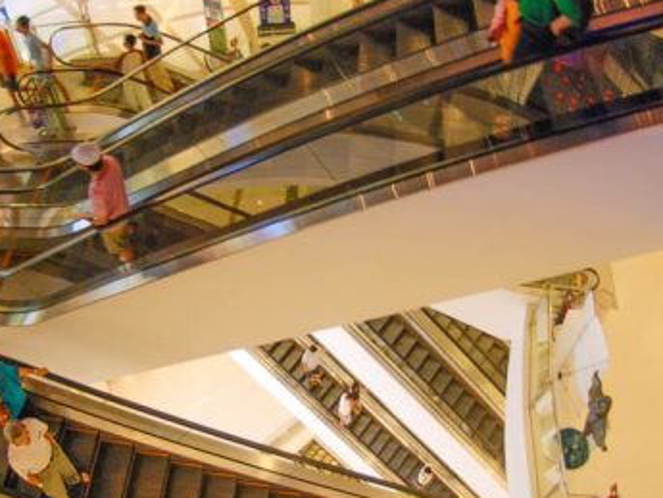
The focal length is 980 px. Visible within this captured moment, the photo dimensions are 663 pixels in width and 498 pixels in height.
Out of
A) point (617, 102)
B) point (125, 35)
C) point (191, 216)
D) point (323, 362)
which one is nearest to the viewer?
point (617, 102)

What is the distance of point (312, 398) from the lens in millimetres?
14640

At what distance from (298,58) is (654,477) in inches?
199

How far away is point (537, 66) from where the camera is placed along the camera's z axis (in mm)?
6086

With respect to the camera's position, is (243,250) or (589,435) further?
(589,435)

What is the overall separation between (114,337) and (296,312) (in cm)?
165

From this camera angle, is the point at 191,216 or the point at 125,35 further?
the point at 125,35

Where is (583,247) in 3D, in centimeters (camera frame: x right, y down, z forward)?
(173, 0, 693)

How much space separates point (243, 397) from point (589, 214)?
1146 cm

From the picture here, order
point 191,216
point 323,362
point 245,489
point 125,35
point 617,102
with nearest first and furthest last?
point 617,102, point 191,216, point 245,489, point 125,35, point 323,362

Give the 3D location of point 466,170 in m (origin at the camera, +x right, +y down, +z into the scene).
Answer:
(0.85, -0.49, 6.36)

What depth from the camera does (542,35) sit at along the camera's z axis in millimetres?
5897

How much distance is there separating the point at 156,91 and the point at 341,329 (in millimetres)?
4056

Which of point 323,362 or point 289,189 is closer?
point 289,189

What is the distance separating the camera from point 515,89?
6.20 meters

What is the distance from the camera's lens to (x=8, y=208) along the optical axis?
29.1 feet

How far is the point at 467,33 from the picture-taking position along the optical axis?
23.3ft

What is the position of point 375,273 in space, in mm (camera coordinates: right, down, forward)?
(318, 188, 7217)

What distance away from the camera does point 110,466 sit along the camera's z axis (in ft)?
26.5

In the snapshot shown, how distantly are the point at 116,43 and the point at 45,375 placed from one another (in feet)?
19.1

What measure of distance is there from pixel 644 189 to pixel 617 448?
4.00m

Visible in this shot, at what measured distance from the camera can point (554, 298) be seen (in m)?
10.1

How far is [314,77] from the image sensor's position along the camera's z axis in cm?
776
